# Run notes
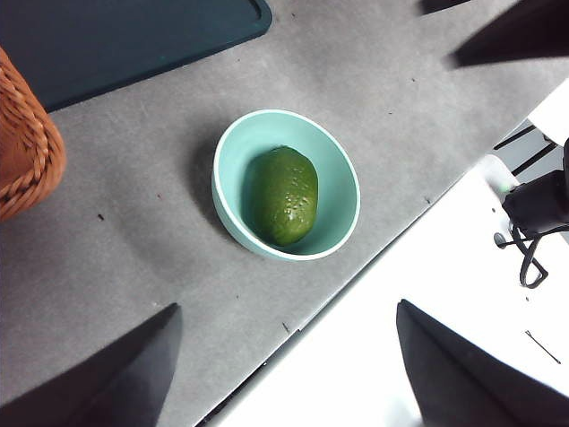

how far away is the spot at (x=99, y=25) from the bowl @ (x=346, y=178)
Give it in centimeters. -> about 23.4 cm
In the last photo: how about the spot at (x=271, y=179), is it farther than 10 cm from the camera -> yes
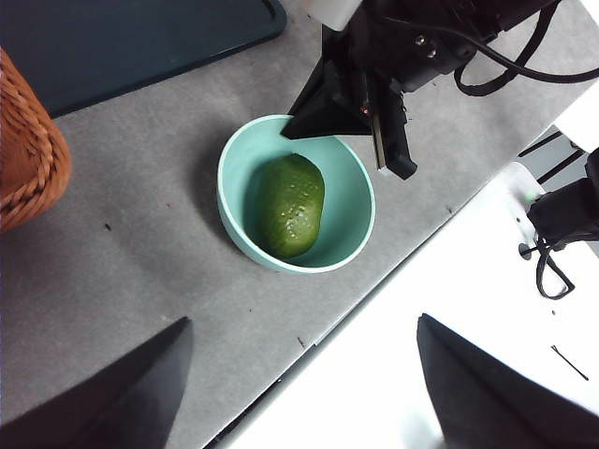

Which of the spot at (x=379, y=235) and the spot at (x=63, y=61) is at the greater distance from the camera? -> the spot at (x=379, y=235)
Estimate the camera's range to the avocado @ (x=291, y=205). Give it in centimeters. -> about 30.1 cm
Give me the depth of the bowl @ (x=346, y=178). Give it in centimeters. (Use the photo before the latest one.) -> about 33.2 cm
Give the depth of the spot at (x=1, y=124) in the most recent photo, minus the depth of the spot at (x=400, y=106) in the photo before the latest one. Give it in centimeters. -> -23.7 cm
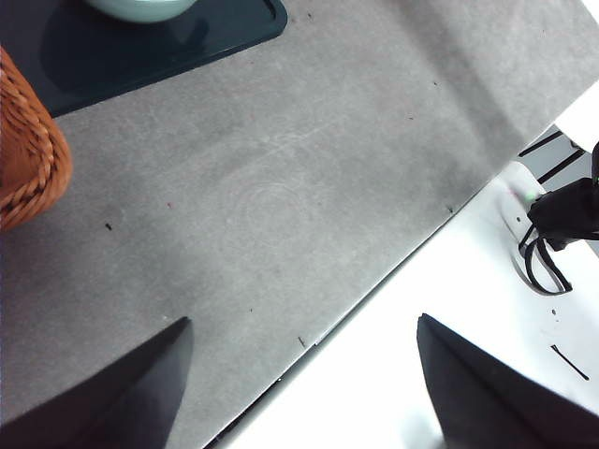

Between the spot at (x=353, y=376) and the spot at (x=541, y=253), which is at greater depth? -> the spot at (x=541, y=253)
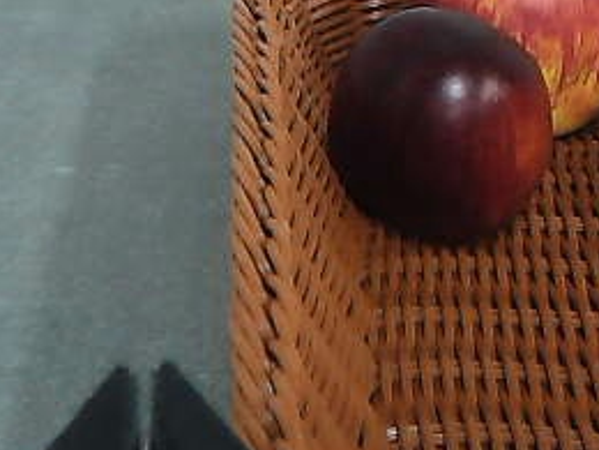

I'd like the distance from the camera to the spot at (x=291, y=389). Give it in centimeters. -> about 20.5 cm
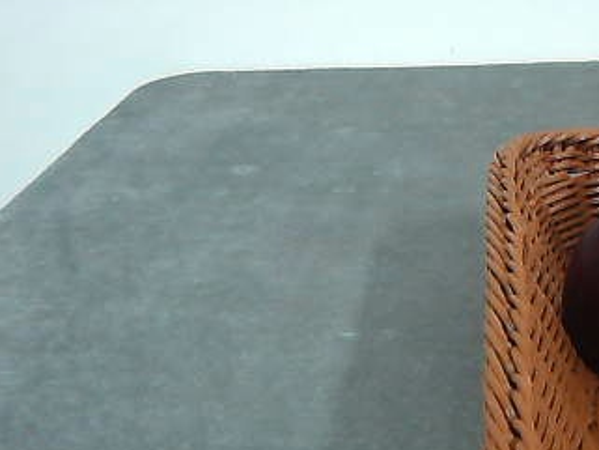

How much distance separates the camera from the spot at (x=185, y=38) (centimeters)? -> about 73.0 cm
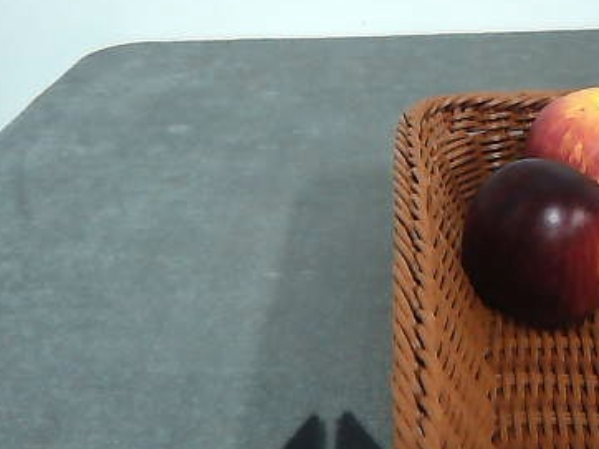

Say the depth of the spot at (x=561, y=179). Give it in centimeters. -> about 29.1 cm
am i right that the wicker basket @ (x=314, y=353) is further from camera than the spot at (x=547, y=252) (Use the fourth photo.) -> no
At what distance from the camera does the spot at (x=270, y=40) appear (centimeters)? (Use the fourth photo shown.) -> about 31.4 cm
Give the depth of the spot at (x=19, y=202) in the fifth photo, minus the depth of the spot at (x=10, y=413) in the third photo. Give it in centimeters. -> 30.4 cm
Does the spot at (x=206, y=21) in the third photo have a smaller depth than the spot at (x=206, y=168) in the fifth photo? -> yes
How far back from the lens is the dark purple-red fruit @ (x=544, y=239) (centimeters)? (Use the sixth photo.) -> about 28.2 cm
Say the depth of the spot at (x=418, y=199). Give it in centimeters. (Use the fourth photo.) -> about 30.6 cm
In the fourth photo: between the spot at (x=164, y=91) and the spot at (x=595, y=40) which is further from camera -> the spot at (x=164, y=91)
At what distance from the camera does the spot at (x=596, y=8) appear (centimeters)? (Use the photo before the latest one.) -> about 66.6 cm
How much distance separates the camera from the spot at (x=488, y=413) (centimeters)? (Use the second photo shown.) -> about 8.3 cm
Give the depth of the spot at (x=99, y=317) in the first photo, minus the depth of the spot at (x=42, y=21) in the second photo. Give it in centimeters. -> -4.1 cm
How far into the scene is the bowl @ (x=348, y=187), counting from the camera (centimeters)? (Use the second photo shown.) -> about 34.1 cm
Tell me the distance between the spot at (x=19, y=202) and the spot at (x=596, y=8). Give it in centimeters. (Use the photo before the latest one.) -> about 44.7 cm
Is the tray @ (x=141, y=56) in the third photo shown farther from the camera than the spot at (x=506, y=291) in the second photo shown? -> no
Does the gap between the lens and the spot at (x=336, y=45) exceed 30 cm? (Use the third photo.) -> yes
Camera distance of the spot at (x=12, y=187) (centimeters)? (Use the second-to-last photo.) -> about 82.1 cm
